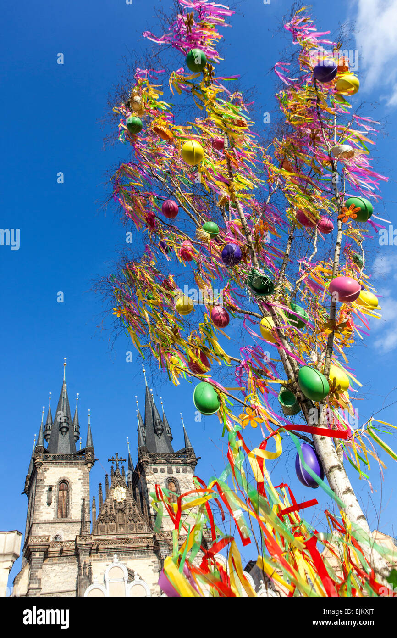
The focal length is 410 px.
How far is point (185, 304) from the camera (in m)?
3.484
